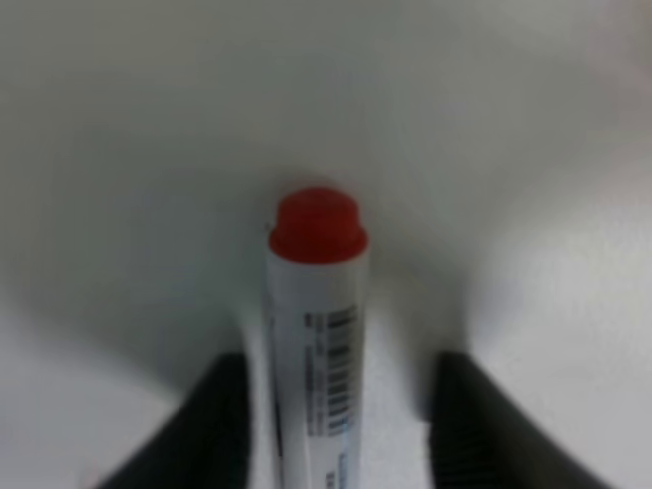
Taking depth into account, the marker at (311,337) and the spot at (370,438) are 34 millimetres apart.
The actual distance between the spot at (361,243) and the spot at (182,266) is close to 29 millimetres.
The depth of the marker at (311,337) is 91 millimetres.
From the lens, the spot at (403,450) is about 116 millimetres away.
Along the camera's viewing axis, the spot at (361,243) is 88 millimetres out.
